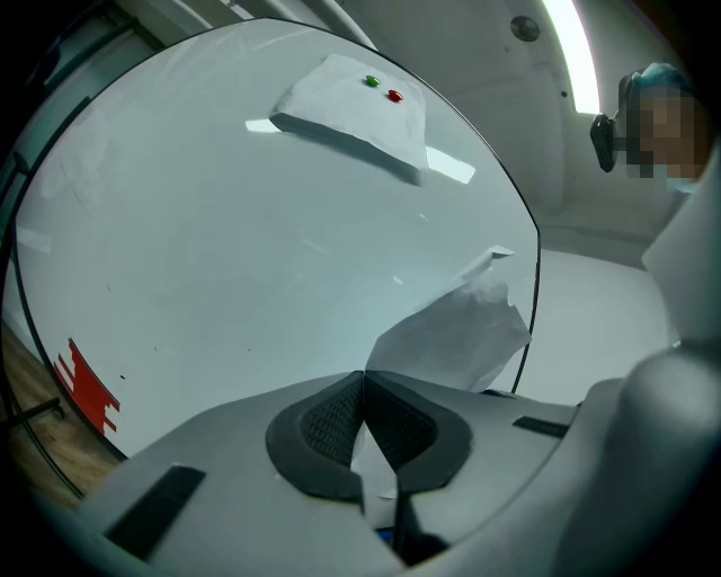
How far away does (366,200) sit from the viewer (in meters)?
0.166

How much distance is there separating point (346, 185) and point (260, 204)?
85 millimetres

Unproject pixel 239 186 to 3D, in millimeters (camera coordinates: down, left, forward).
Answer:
(-91, 110, 119)

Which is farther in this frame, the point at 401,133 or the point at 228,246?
the point at 401,133

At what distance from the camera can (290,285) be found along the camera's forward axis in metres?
0.132

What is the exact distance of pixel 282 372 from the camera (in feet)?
0.402

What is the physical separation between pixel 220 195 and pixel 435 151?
30.5 cm

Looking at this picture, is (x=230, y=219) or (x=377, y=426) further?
(x=230, y=219)

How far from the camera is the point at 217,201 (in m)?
0.112

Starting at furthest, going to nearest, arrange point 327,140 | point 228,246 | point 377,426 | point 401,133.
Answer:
1. point 401,133
2. point 327,140
3. point 228,246
4. point 377,426

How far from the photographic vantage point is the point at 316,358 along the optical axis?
0.134 metres

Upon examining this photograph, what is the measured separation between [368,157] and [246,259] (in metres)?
0.175

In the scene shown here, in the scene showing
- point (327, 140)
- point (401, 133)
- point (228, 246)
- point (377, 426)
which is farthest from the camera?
point (401, 133)

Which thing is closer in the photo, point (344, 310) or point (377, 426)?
point (377, 426)

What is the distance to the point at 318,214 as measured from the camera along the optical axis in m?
0.145

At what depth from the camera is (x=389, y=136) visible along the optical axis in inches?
7.03

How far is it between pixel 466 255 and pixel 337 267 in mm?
190

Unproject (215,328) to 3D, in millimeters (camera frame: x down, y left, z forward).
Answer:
(31, 114, 106)

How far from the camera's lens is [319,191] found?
147 mm

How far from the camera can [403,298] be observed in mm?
172

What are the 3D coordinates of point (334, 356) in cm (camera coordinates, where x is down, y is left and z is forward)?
(6.0, 2.4, 14.0)

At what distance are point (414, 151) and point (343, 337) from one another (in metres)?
0.254

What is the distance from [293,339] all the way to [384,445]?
3.90 inches
